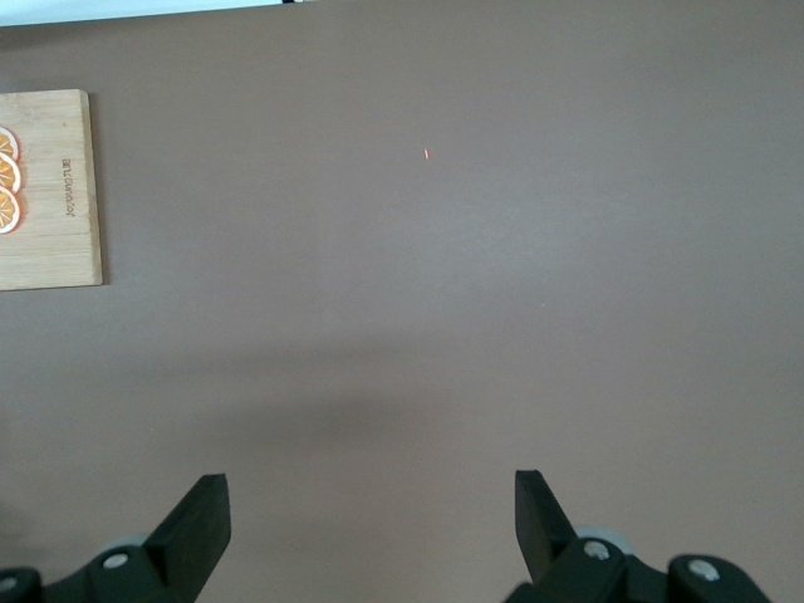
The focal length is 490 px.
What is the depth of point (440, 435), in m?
0.594
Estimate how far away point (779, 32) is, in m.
0.559
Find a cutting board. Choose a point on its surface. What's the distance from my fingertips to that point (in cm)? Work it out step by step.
Where the fingertips would meet: pixel (373, 480), depth ≈ 16.4 cm
Cutting board: pixel (48, 210), depth ≈ 59.4 cm
Ahead = object depth - fingertip depth = 59.4 - 16.4 = 43.0 cm
Right of the fingertips ≈ -42.9 cm
Down from the fingertips ≈ -17.5 cm
Straight-line distance = √(ahead² + right² + down²) = √(43.0² + (-42.9)² + (-17.5)²) = 63.2 cm
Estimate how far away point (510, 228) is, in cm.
58.2
